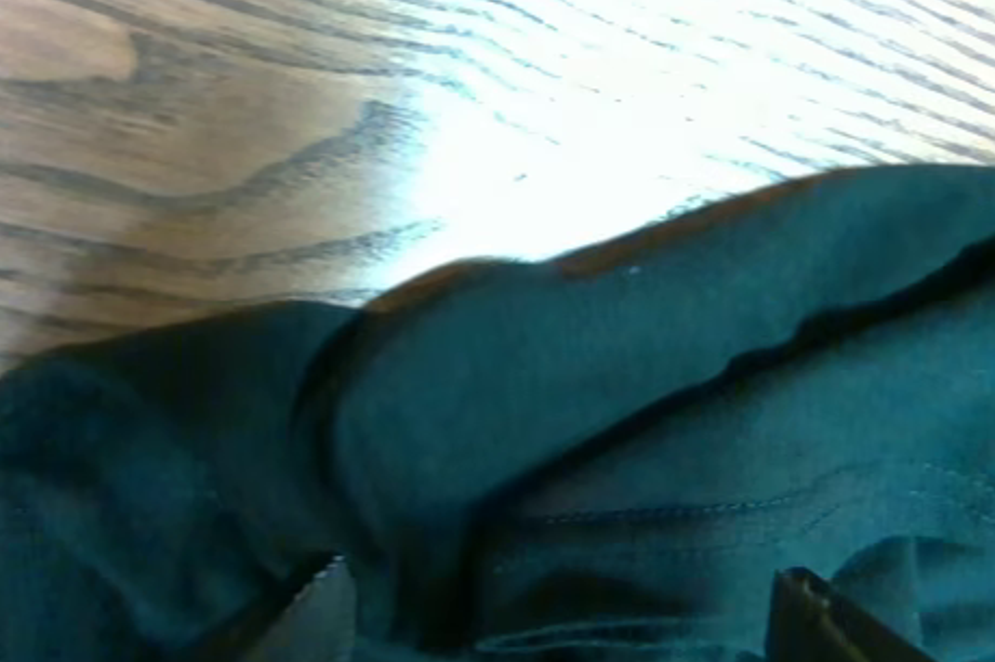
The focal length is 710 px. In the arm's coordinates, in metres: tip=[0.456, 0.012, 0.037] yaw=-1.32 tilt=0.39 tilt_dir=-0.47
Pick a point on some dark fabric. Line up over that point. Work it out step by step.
Dark fabric: pixel (892, 379)
Where the gripper would land: (525, 530)
Gap right in the picture ≈ 0.067 m
Gap up in the picture ≈ 0.023 m
Picture right, in the arm's axes = (cos(yaw), sin(yaw)) = (cos(-1.32), sin(-1.32)) = (0.248, -0.969)
Picture up, in the arm's axes = (-sin(yaw), cos(yaw)) = (0.969, 0.248)
Move = gap right · picture right + gap up · picture up = 0.067 · (0.248, -0.969) + 0.023 · (0.969, 0.248) = (0.039, -0.059) m
Target = tip + move = (0.456, 0.012) + (0.039, -0.059) = (0.495, -0.047) m
Length of the move = √(0.039² + (-0.059)²) = 0.071 m
Lined up before the move (within 0.02 m)? 0.071 ≥ 0.02, so no
